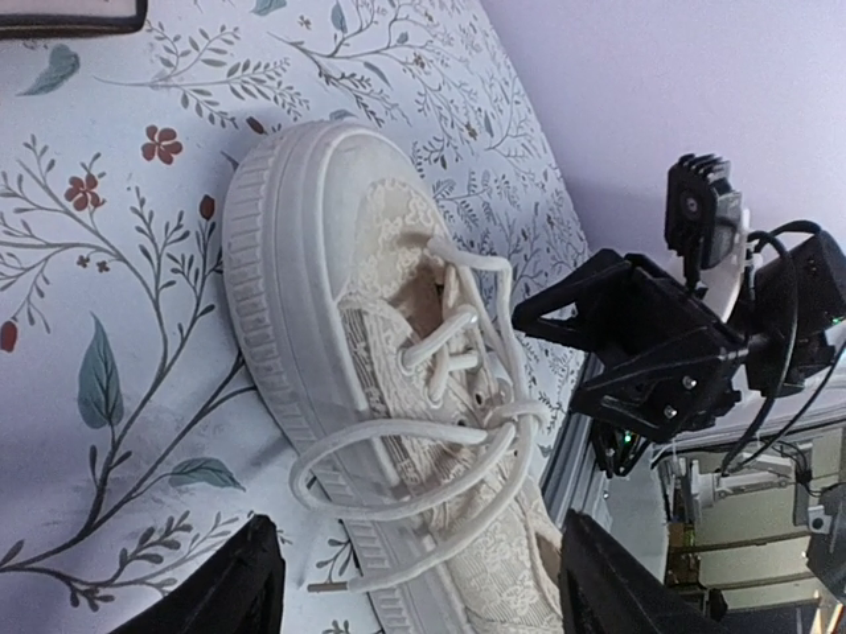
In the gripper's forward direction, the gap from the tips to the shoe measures 4.9 centimeters.
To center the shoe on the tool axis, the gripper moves 1.0 centimeters to the left and 1.5 centimeters up.
